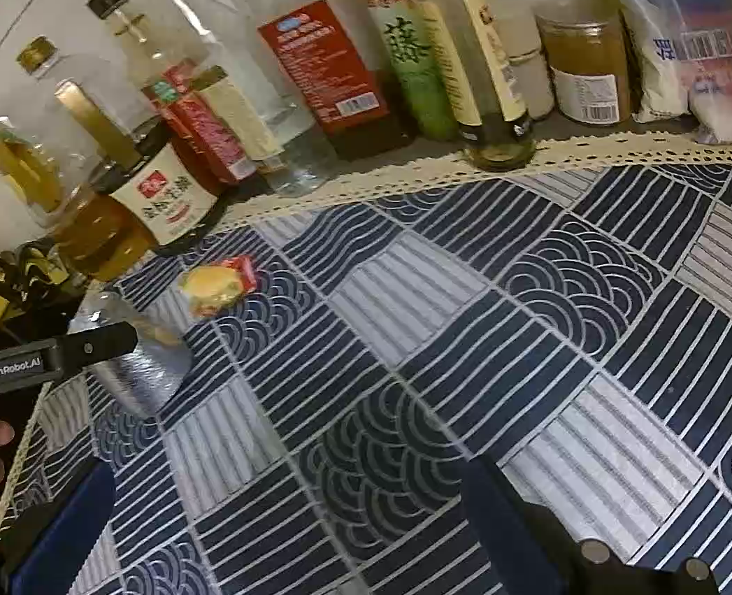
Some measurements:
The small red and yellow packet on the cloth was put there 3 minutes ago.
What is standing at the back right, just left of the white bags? It is a jar with a white label and brownish-yellow contents.
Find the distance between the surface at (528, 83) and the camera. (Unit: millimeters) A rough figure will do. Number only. 275
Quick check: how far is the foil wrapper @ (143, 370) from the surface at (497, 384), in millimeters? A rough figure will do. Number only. 221
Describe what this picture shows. A gripper's view of a table with a navy and white patterned cloth, holding a small red and yellow packet and a silvery object, with a row of bottles, jars and bags along the back.
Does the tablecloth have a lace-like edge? Yes, it has a cream lace-like edge.
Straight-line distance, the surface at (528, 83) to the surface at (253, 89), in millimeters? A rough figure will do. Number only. 203
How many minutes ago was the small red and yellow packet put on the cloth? It was put there 3 minutes ago.
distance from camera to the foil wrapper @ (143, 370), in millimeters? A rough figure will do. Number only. 258
